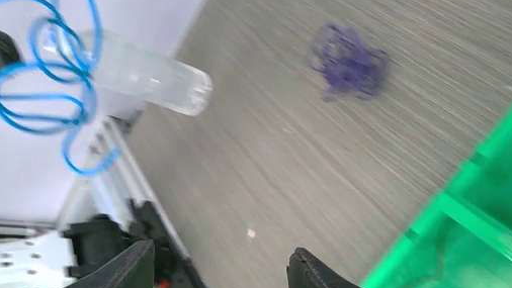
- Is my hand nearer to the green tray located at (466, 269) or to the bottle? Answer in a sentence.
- That's the green tray.
